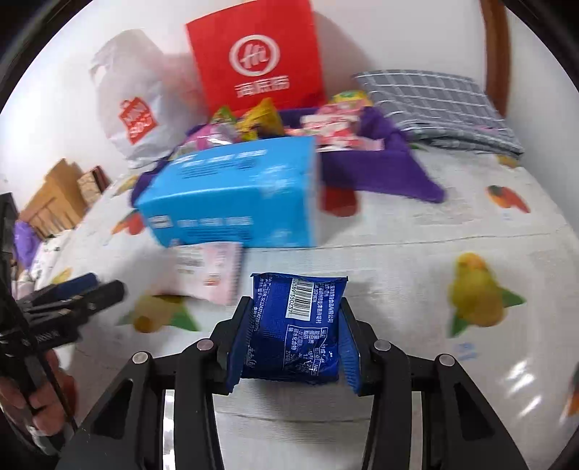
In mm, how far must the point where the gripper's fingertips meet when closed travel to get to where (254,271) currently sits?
48

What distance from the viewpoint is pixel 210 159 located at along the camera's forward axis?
0.174m

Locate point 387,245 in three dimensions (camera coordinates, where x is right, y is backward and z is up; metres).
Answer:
(0.072, -0.161, 0.000)

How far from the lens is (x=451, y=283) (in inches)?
5.05

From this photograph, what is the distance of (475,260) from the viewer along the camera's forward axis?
0.136 metres

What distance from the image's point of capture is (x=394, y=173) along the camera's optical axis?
0.629ft

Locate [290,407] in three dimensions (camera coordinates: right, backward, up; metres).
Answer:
(-0.002, -0.095, -0.085)

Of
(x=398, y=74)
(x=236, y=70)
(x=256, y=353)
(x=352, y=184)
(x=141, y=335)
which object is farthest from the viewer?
(x=398, y=74)

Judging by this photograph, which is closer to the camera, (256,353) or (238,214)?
(256,353)

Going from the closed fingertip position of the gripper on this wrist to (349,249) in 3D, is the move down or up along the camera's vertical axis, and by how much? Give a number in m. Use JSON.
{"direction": "up", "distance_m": 0.034}

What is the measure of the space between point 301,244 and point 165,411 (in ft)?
0.509

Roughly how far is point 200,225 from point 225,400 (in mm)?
130

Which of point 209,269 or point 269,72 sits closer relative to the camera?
point 209,269

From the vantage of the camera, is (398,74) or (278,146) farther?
(398,74)

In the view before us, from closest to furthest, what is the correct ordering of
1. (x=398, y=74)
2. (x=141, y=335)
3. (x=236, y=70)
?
1. (x=141, y=335)
2. (x=236, y=70)
3. (x=398, y=74)

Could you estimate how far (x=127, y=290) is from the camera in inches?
6.48

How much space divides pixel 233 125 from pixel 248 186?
0.159 metres

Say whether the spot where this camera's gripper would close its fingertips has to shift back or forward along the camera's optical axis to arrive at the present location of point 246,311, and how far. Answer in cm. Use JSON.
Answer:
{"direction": "back", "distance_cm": 2.7}

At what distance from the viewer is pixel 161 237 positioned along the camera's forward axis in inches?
7.27

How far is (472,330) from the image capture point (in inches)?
4.01

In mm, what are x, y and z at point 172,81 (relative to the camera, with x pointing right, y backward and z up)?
(-241, -299, 324)

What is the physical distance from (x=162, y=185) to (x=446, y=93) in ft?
1.759

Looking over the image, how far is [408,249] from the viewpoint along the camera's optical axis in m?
0.155

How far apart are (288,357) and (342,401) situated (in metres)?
0.040

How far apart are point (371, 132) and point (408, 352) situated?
282mm

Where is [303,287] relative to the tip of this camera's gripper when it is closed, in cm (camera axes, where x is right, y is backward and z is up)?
(0.4, 1.3, 1.5)

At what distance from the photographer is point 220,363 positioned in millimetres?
70
